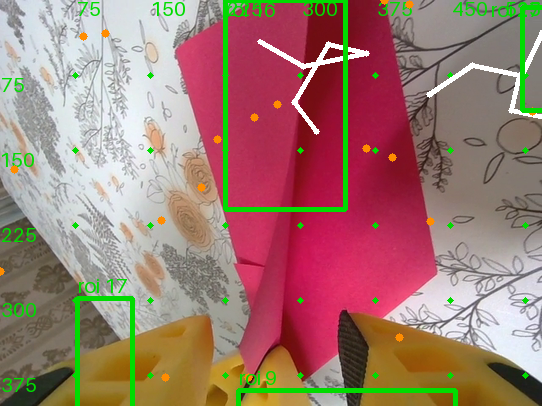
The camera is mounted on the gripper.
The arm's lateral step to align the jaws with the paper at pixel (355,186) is 2.5cm to the right.
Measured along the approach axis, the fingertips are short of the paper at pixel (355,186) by 2.7cm.
